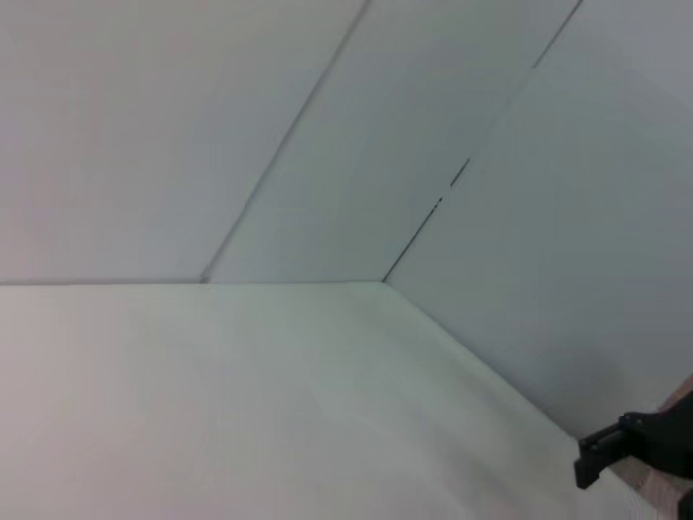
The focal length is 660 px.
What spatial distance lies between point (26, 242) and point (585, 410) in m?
0.674

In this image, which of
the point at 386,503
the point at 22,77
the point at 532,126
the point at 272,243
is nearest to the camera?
the point at 22,77

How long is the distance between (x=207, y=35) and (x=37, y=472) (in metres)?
0.299

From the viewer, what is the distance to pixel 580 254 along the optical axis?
2.745 feet

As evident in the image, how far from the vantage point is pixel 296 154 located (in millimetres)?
615

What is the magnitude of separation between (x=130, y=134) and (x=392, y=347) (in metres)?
0.421

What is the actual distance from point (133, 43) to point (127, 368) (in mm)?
225

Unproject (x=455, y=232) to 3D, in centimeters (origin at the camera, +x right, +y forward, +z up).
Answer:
(16.1, 91.7, 4.2)

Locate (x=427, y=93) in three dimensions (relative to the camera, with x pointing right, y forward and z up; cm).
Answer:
(9.4, 71.1, 18.2)

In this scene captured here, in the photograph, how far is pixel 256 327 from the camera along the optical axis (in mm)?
634

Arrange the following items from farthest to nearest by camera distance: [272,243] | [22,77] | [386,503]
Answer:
[272,243] > [386,503] > [22,77]

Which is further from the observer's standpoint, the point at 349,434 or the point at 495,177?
the point at 495,177

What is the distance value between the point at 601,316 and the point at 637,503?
21.9 cm

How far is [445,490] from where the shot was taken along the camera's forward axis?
0.568m

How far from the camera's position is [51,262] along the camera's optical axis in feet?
1.625

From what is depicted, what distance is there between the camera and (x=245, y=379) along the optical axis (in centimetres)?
54.7

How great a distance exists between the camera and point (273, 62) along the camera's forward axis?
520 mm

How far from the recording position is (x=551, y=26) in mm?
819

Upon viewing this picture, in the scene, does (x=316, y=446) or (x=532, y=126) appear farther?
(x=532, y=126)

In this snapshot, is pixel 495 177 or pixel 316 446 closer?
pixel 316 446

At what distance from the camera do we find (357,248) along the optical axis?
82.6 cm

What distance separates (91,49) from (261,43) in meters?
0.136

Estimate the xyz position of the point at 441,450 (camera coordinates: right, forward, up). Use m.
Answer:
(0.096, 0.626, -0.177)
